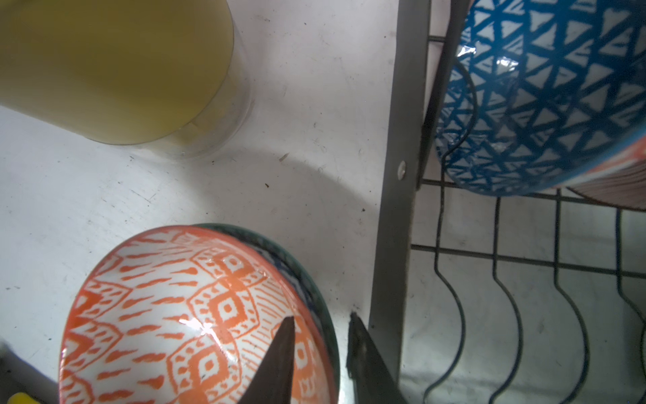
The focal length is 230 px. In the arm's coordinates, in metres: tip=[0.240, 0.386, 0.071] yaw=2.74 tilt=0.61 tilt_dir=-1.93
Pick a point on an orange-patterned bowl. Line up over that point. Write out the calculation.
Orange-patterned bowl: at (175, 307)
Where the gripper would land: (319, 328)
Gap right in the picture ~ -0.079 m
Gap up in the picture ~ -0.001 m
Picture right, in the arm's axes = (cos(yaw), sin(yaw)) = (cos(2.74), sin(2.74)) = (-0.920, 0.391)
Picture up, in the arm's axes = (-sin(yaw), cos(yaw)) = (-0.391, -0.920)
Move = gap right * picture right + gap up * picture up = -0.079 * (-0.920, 0.391) + (-0.001) * (-0.391, -0.920) = (0.073, -0.030) m
Target = tip + move = (0.240, 0.386) + (0.073, -0.030) = (0.313, 0.356) m
Length of the move = sqrt(0.073**2 + (-0.030)**2) = 0.079 m
Lined up before the move (within 0.02 m)? 0.079 >= 0.02, so no
